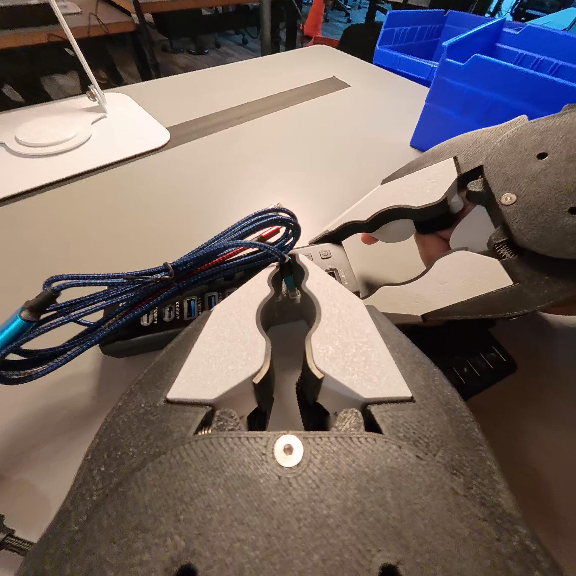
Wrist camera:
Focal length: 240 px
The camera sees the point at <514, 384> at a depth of 17.3 cm.
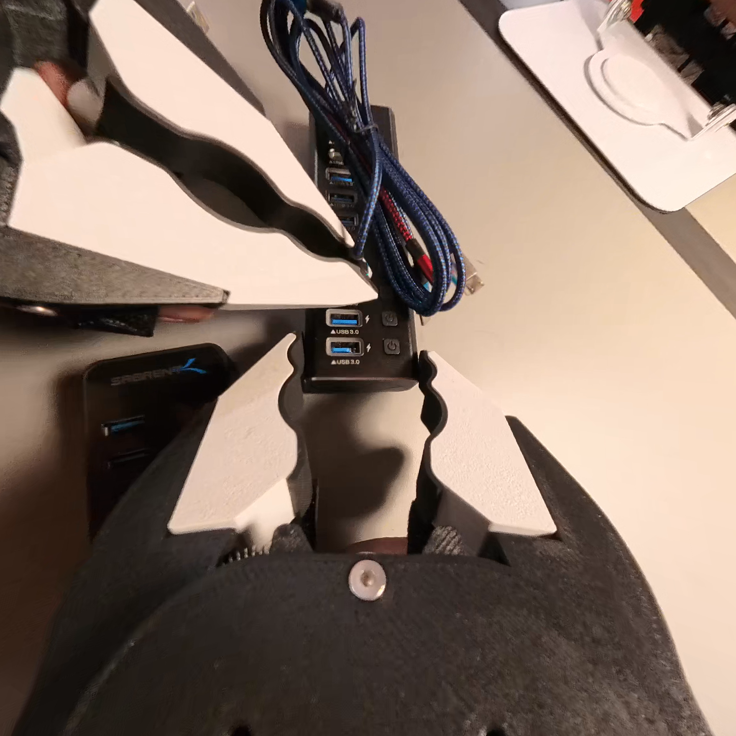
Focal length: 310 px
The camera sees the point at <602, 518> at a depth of 6.5 cm.
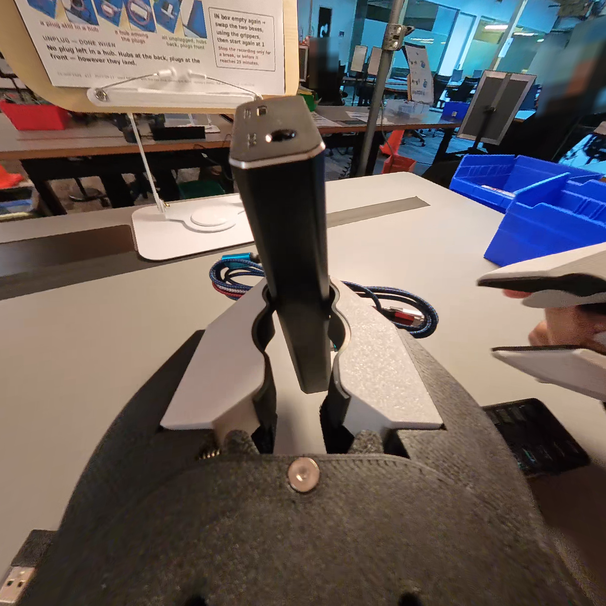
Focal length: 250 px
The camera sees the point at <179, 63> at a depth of 32.2 cm.
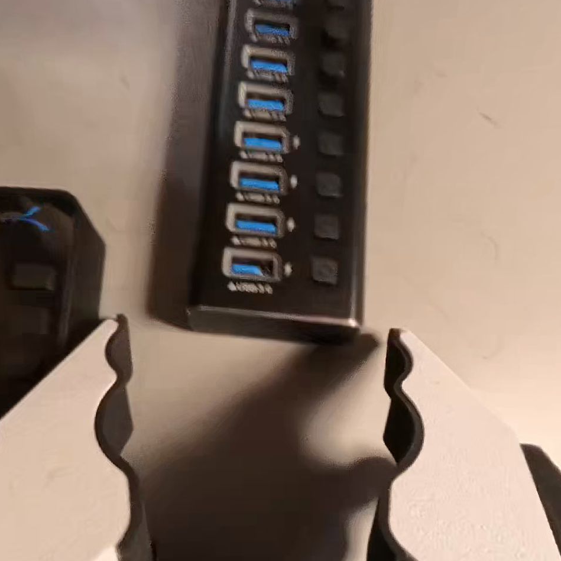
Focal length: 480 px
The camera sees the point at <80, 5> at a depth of 19.5 cm.
